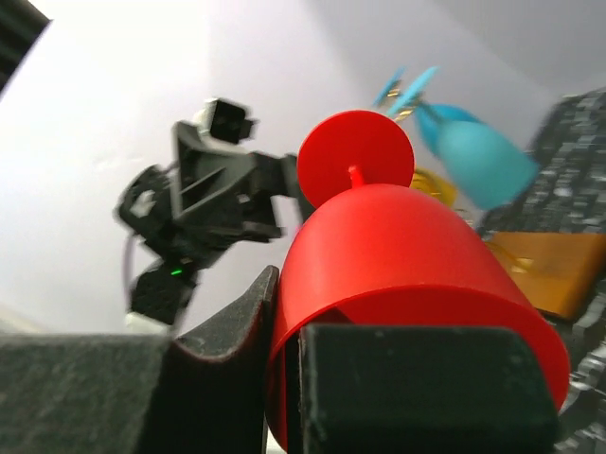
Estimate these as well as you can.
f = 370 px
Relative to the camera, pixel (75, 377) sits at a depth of 3.1 centimeters.
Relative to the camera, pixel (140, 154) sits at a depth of 74.6 centimeters.
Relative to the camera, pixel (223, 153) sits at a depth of 27.9 centimeters.
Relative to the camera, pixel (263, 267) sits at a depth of 77.2 centimeters.
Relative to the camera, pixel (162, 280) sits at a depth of 40.5 centimeters.
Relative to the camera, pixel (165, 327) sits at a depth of 42.1 centimeters.
